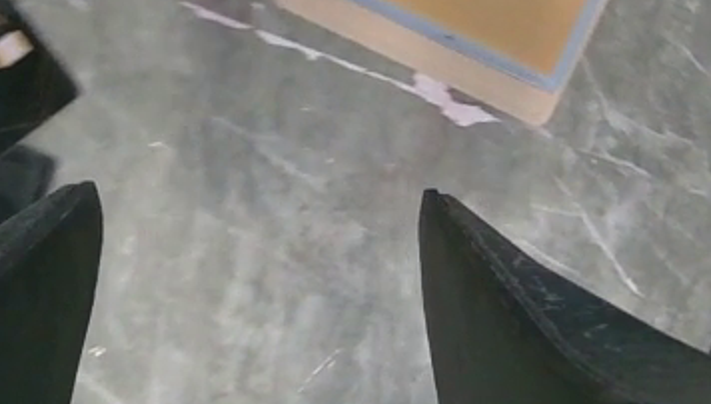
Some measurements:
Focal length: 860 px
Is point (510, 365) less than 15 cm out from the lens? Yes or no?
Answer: Yes.
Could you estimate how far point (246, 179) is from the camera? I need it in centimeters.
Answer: 30.1 cm.
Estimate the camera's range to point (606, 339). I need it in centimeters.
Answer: 8.9 cm.
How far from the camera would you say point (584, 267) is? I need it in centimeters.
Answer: 31.7 cm.
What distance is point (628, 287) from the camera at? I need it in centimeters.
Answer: 31.9 cm.
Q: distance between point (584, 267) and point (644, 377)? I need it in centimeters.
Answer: 24.7 cm.
